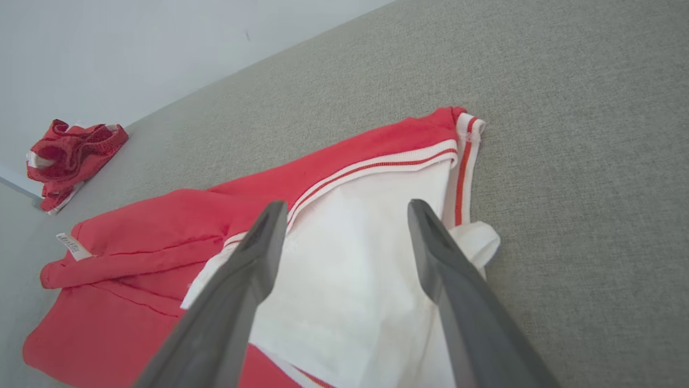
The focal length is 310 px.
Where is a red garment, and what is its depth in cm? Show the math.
Location: (73, 150)
Endpoints: (46, 132), (91, 176)
Size in pixels = sqrt((91 - 46)^2 + (176 - 132)^2) = 63 px
Physical size: about 9.0 cm
Depth = focal length * physical size / size in pixels = 310 * 9.0 / 63 = 44.3 cm
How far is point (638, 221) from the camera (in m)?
0.126
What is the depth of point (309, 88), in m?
0.297
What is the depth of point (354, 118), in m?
0.240
